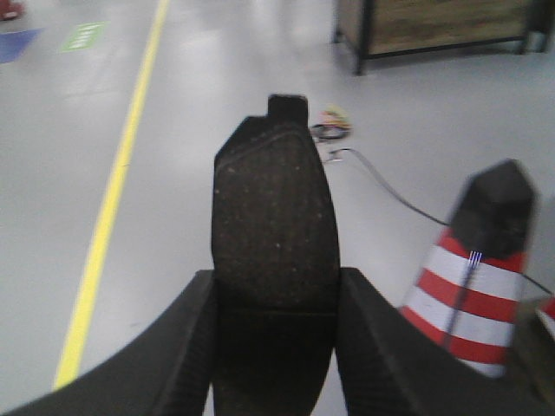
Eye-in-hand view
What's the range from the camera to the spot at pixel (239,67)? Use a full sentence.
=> Looking through the camera, the spot at pixel (239,67) is about 294.5 cm away.
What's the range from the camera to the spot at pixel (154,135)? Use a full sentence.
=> Looking through the camera, the spot at pixel (154,135) is about 229.1 cm away.
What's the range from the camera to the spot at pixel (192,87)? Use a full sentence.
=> Looking through the camera, the spot at pixel (192,87) is about 274.4 cm away.
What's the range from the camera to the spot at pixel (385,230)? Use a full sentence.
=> Looking through the camera, the spot at pixel (385,230) is about 161.2 cm away.
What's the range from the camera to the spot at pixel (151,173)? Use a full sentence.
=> Looking through the camera, the spot at pixel (151,173) is about 200.9 cm away.
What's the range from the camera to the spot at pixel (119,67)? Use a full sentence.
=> Looking through the camera, the spot at pixel (119,67) is about 310.4 cm away.
